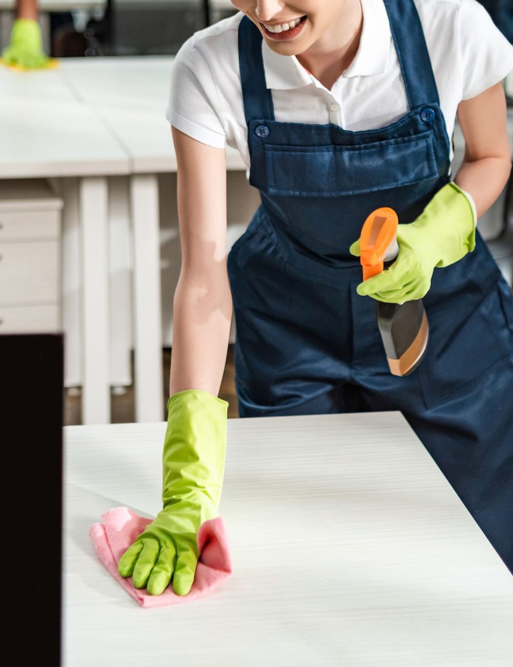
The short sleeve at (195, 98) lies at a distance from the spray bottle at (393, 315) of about 0.4 metres.
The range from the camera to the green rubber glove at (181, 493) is 1.9 metres.
